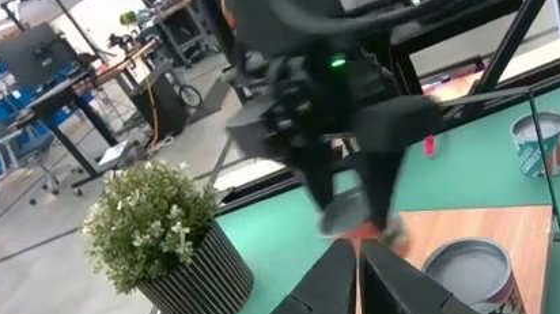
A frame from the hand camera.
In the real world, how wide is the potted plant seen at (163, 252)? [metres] About 0.150 m.
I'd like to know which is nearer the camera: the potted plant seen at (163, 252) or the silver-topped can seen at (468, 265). The silver-topped can.
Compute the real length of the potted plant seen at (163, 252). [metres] About 0.229 m.
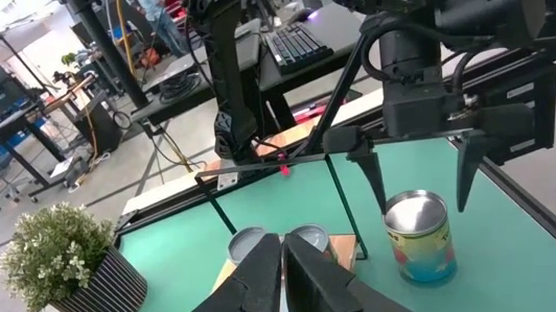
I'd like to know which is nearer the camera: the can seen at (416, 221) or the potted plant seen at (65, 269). The can.
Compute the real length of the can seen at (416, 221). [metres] About 0.109 m.
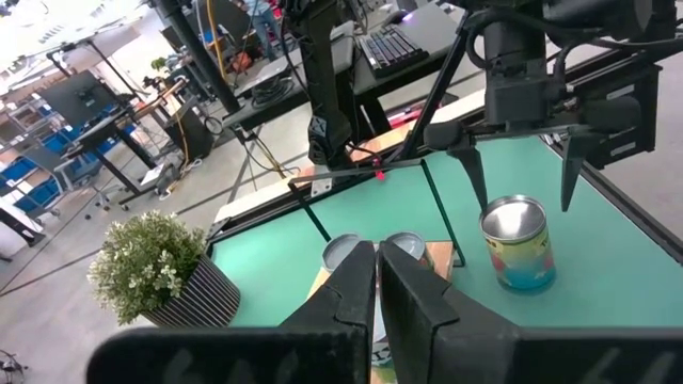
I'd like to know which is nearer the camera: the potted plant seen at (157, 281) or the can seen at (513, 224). The can.
